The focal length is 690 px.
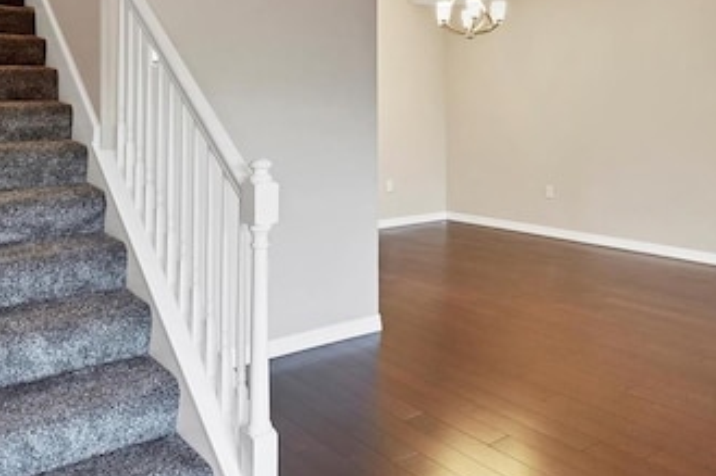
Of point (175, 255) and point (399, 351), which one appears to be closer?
point (175, 255)

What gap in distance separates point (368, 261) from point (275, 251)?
1.98 ft

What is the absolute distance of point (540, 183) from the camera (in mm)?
6815

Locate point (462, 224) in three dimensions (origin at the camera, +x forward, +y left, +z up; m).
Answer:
(7.50, -1.14, 0.16)

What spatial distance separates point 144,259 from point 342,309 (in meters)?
1.54

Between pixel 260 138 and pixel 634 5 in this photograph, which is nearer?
pixel 260 138

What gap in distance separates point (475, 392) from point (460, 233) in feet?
13.0

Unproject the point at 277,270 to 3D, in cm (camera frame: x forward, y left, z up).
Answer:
(353, 41, -15)

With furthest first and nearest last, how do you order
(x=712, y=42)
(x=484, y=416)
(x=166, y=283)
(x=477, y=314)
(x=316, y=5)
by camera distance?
(x=712, y=42), (x=477, y=314), (x=316, y=5), (x=484, y=416), (x=166, y=283)

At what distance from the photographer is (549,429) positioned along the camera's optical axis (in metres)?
2.76

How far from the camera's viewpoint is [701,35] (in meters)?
5.35

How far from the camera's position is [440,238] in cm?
674

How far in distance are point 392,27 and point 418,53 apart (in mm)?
448

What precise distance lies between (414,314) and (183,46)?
2104 millimetres

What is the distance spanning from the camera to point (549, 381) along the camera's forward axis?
3.22 metres

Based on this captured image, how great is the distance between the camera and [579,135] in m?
6.40

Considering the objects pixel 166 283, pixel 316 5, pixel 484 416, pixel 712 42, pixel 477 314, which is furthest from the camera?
pixel 712 42

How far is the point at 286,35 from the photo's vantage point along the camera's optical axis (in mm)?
3397

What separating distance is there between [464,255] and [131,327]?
3.94 meters

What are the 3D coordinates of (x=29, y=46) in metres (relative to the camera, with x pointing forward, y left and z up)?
(3.32, 1.62, 0.95)

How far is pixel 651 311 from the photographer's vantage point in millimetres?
4280

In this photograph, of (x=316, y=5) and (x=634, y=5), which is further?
(x=634, y=5)

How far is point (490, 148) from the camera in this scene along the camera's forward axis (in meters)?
7.27
